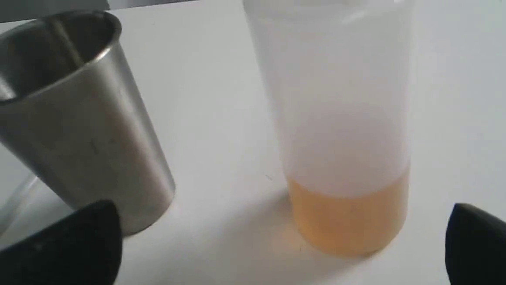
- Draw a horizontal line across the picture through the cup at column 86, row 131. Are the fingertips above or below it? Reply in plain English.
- The fingertips appear below the cup at column 86, row 131 in the picture.
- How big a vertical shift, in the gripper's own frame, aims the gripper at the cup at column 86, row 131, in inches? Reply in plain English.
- Move 0.3 inches up.
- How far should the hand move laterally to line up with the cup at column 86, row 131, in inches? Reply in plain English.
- Best guess: 3.7 inches to the left.
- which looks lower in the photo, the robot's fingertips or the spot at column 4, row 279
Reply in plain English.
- The spot at column 4, row 279 is lower in the photo.
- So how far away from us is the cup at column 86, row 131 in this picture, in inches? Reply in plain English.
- The cup at column 86, row 131 sits about 7.3 inches away.
